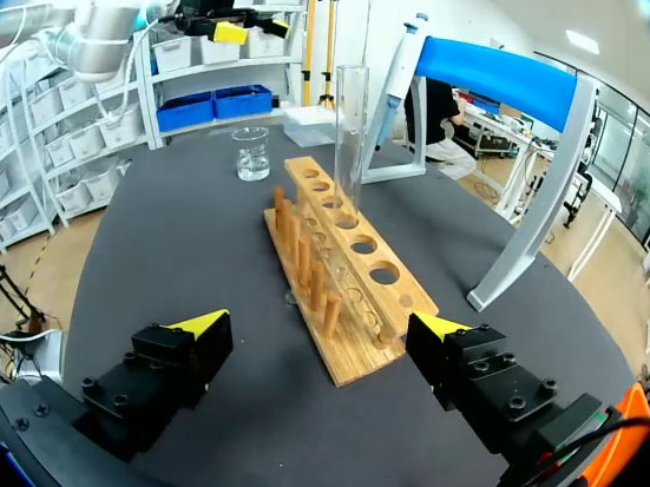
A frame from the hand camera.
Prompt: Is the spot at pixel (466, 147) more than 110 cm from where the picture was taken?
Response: Yes

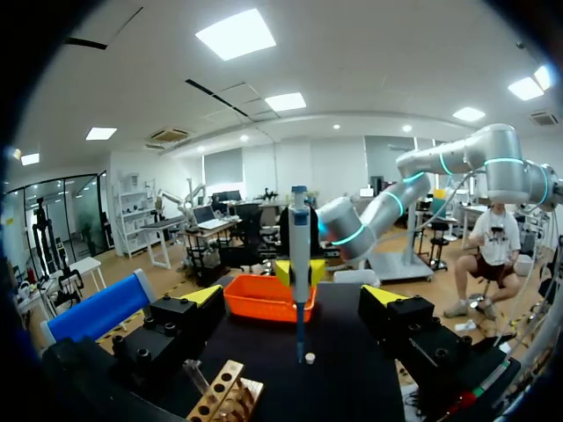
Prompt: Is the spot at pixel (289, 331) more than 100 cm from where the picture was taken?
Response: No

